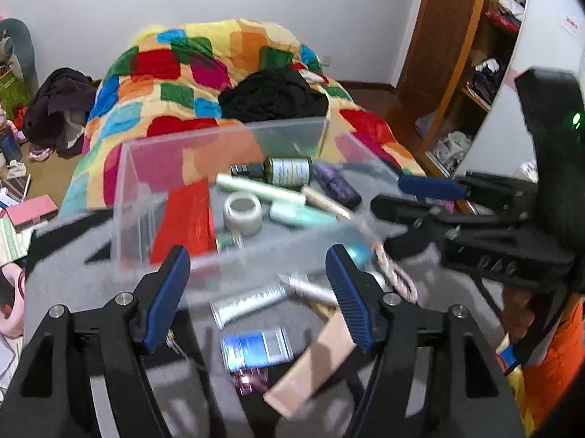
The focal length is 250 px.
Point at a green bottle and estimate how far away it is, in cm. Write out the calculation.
Location: (291, 173)
Endpoints: (230, 172), (312, 172)
Size in the image = 312 - 230 = 82 px
Real size ≈ 9.6 cm
Distance = focal length × real size / size in the image = 250 × 9.6 / 82 = 29.3 cm
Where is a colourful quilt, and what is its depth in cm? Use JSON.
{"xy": [164, 86], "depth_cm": 63.3}
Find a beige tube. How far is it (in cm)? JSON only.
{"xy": [332, 347], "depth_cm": 15.4}
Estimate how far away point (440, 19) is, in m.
1.312
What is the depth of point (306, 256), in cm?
19.0
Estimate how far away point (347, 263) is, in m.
0.098
